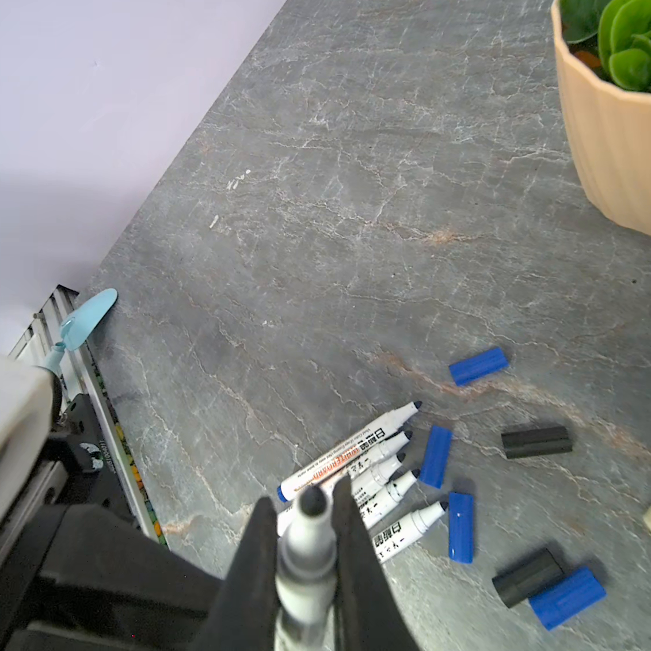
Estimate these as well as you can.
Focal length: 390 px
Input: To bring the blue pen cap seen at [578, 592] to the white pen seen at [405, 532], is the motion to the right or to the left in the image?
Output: left
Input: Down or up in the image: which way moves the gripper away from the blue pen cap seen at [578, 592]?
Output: up
